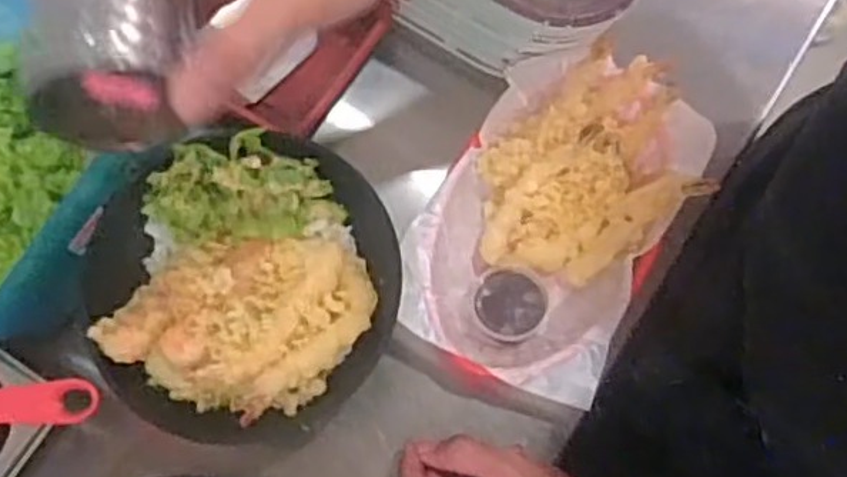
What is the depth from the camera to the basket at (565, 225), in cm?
56.4
